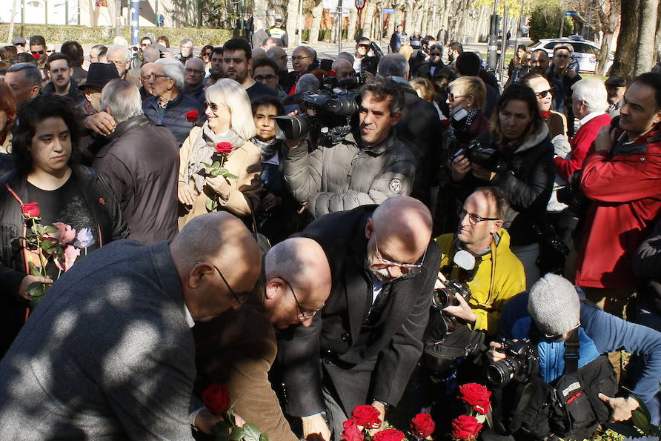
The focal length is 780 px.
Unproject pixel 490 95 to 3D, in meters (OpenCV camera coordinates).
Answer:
(1.70, -1.34, 8.46)

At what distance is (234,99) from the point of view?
16.9 ft

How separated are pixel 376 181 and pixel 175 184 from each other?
1.31 meters

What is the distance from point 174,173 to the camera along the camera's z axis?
16.1ft

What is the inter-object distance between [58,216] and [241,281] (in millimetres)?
1903

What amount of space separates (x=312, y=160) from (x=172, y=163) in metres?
0.89

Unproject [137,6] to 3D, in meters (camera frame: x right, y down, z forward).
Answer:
(-5.65, -6.28, 22.26)

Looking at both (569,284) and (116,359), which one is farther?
(569,284)

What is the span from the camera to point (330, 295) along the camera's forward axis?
11.6 feet

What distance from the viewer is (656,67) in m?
13.8

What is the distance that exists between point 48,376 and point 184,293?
440 millimetres

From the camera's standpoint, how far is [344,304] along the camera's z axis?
11.8 feet

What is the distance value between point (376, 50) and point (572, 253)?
865 centimetres

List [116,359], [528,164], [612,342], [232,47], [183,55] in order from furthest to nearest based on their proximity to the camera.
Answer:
1. [183,55]
2. [232,47]
3. [528,164]
4. [612,342]
5. [116,359]

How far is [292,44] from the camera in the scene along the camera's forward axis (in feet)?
137

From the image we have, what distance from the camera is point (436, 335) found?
3.86m

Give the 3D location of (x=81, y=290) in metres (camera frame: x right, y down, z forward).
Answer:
(-0.71, 0.20, 2.18)

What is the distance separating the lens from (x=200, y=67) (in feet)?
28.9

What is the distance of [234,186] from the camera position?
4943 mm

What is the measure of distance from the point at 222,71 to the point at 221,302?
6.15m

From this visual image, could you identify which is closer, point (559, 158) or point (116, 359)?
point (116, 359)

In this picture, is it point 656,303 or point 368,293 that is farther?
point 656,303

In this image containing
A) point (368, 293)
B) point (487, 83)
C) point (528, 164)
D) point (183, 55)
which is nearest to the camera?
point (368, 293)
